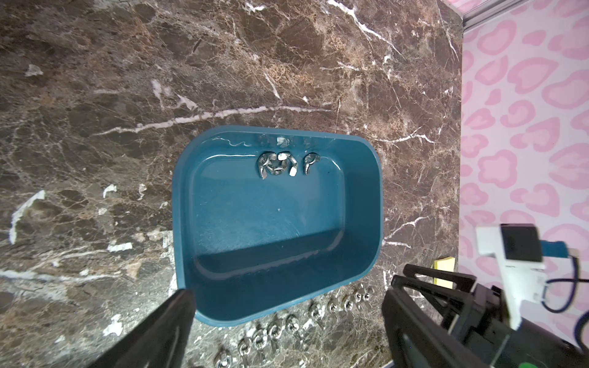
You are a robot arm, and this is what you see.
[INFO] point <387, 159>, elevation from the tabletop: 0 inches
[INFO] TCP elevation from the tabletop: 6 inches
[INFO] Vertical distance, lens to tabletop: 10 inches
